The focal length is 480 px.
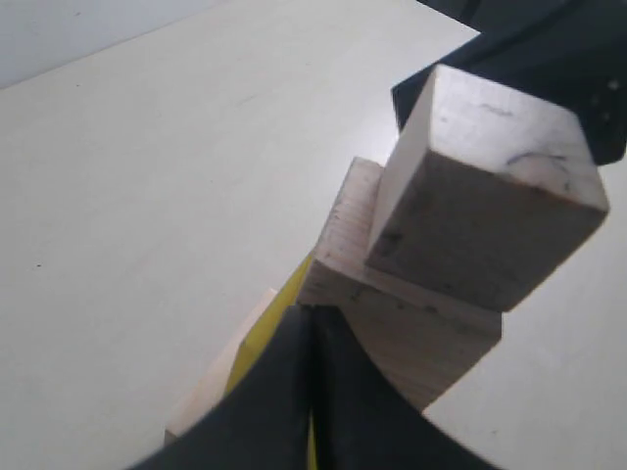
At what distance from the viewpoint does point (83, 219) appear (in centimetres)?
34.2

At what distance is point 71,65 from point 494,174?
1.521 ft

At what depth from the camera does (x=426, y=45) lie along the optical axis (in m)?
0.70

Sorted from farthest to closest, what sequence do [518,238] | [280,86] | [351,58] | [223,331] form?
[351,58]
[280,86]
[223,331]
[518,238]

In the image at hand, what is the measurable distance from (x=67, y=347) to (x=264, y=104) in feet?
0.99

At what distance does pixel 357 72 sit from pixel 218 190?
28.0 centimetres

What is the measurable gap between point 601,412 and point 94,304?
13.91 inches

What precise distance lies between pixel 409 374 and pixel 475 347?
0.02m

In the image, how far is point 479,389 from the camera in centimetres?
33.2

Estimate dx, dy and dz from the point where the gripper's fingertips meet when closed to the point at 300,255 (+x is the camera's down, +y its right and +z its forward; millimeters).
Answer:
(0, -10, 251)

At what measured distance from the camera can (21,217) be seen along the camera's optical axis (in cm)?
33.0

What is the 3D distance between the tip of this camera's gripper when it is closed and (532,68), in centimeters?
9.7

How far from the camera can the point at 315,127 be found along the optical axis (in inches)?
19.31

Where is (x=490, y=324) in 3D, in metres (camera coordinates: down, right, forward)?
(0.026, 0.041, 0.111)

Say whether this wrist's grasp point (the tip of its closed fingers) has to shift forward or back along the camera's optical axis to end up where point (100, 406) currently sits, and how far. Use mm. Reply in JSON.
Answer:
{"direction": "forward", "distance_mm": 143}

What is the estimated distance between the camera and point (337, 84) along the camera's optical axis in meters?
0.56

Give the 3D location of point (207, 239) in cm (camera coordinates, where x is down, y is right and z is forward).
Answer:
(1.9, -7.7, 35.7)

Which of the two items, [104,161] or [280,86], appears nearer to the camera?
[104,161]

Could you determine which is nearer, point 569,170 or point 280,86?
point 569,170

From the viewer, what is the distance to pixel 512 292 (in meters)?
0.11

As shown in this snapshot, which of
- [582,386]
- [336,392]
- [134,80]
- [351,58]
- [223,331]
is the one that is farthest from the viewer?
[351,58]

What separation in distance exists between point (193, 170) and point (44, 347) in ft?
0.58

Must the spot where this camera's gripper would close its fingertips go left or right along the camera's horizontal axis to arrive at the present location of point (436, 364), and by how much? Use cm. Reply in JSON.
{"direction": "right", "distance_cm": 3.0}

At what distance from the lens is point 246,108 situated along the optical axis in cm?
48.2

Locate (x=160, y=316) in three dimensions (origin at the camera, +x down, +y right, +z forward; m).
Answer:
(0.065, -0.096, 0.306)

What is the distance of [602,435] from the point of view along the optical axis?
0.33 metres

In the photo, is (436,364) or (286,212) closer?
(436,364)
